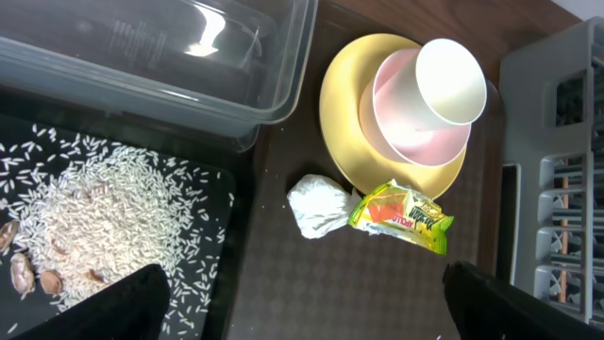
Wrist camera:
Of pixel (159, 253) and pixel (330, 67), which has the smaller depth?
Pixel (159, 253)
I want to know how far pixel (401, 315) is from the camera.
31.4 centimeters
For this image, determine the depth of pixel (142, 209).
24.1 centimeters
For this image, determine the depth of pixel (256, 146).
27.9 centimeters
Checking: how far is pixel (80, 183) from my camera right now?
22.9 centimeters
dist pixel (160, 307) to pixel (401, 315)?
28.6 centimeters
What's the z-distance of pixel (160, 307) from the camera?
9.2 centimeters
